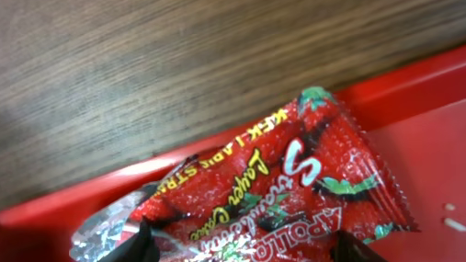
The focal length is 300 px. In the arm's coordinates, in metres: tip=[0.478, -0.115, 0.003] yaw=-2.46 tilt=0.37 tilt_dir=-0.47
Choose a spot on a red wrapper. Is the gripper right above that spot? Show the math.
Red wrapper: at (246, 212)
Going straight down, the gripper lands at: (243, 246)
Offset right in the image ≈ 0.003 m
Offset up in the image ≈ 0.016 m
Image right, in the arm's axes = (cos(yaw), sin(yaw)) = (cos(-2.46), sin(-2.46)) = (-0.777, -0.630)
Image up, in the arm's axes = (-sin(yaw), cos(yaw)) = (0.630, -0.777)
Move = offset right × image right + offset up × image up = 0.003 × (-0.777, -0.630) + 0.016 × (0.630, -0.777) = (0.008, -0.014) m
Target = tip + move = (0.478, -0.115) + (0.008, -0.014) = (0.486, -0.129) m
Length of the move = √(0.008² + (-0.014)²) = 0.016 m
Lined up (within 0.02 m)? 0.016 < 0.02, so yes
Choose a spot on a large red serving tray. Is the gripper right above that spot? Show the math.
Large red serving tray: at (448, 111)
Going straight down, the gripper lands at: (243, 246)
Offset right in the image ≈ 0.062 m
Offset up in the image ≈ 0.044 m
Image right, in the arm's axes = (cos(yaw), sin(yaw)) = (cos(-2.46), sin(-2.46)) = (-0.777, -0.630)
Image up, in the arm's axes = (-sin(yaw), cos(yaw)) = (0.630, -0.777)
Move = offset right × image right + offset up × image up = 0.062 × (-0.777, -0.630) + 0.044 × (0.630, -0.777) = (-0.020, -0.073) m
Target = tip + move = (0.478, -0.115) + (-0.020, -0.073) = (0.458, -0.188) m
Length of the move = √((-0.020)² + (-0.073)²) = 0.076 m
Lined up (within 0.02 m)? 0.076 ≥ 0.02, so no
